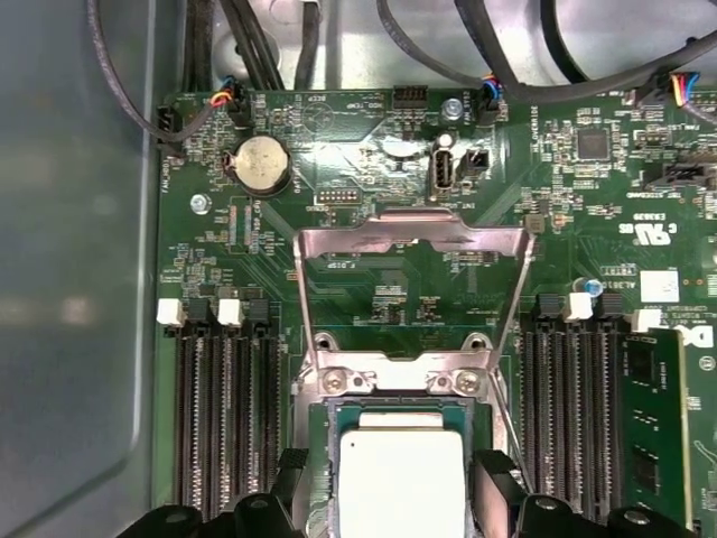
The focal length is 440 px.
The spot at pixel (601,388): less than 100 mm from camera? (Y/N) N
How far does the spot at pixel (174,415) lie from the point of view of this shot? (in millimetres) Its depth is about 159 mm.
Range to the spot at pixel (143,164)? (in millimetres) It's roughly 161 mm from the lens.
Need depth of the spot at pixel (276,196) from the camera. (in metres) Estimated at 0.166 m.
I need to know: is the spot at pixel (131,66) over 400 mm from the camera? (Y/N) N
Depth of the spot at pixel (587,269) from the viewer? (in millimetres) About 161 mm from the camera.
